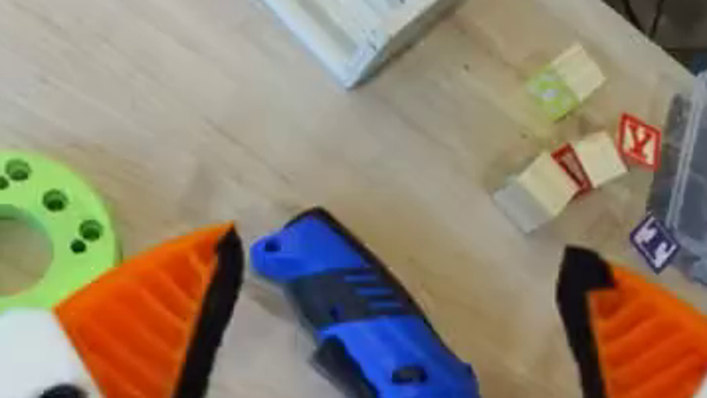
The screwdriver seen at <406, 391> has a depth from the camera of 31.2cm.
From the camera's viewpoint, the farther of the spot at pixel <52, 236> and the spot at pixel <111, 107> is the spot at pixel <111, 107>.
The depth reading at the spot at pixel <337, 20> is 39.2cm.
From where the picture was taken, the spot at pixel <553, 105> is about 43.9cm away.
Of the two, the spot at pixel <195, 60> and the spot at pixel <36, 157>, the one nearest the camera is the spot at pixel <36, 157>.
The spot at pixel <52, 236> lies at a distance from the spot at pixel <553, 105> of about 29.0cm.
